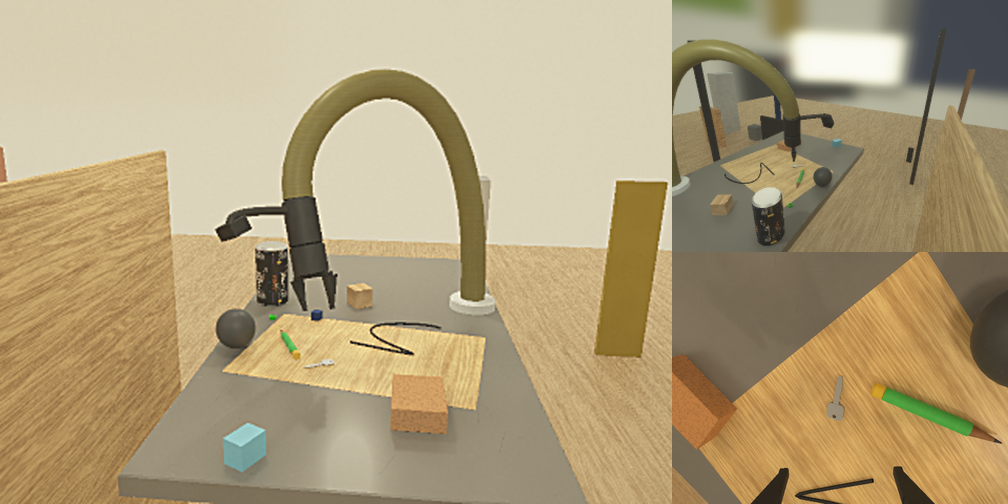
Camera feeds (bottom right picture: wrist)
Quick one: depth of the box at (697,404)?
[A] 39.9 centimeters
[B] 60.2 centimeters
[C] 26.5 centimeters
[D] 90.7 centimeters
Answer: [C] 26.5 centimeters
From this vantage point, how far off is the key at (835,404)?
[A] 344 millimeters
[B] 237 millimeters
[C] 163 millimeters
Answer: [B] 237 millimeters
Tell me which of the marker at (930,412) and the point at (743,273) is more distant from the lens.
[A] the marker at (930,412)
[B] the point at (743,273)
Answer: [B] the point at (743,273)
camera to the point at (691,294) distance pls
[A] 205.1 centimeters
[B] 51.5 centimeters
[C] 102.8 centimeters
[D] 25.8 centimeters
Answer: [D] 25.8 centimeters
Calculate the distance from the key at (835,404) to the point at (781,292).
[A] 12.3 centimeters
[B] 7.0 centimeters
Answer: [A] 12.3 centimeters
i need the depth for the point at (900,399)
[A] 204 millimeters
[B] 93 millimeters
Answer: [A] 204 millimeters
